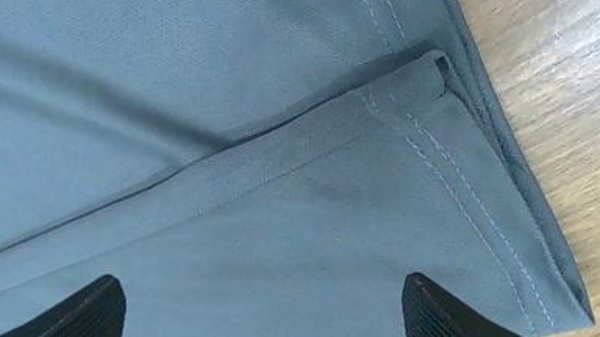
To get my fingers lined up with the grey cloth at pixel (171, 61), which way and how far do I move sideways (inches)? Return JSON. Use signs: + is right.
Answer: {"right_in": -1.3}
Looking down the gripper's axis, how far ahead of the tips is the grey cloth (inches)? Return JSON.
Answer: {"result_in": 3.7}
